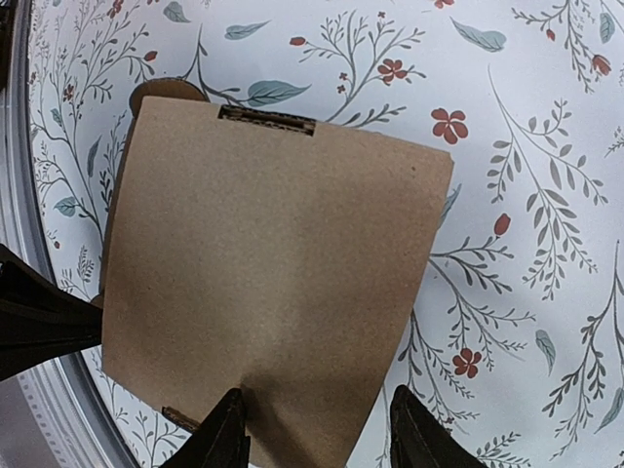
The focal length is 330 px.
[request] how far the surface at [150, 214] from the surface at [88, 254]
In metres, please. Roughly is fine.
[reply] 0.14 metres.
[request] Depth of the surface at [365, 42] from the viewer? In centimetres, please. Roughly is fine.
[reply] 14 centimetres.
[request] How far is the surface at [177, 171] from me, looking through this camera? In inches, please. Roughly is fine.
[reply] 4 inches.
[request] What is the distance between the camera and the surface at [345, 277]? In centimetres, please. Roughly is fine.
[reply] 8 centimetres.
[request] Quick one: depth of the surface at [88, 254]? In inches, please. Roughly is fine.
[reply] 8 inches.
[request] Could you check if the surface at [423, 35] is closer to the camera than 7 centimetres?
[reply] No.
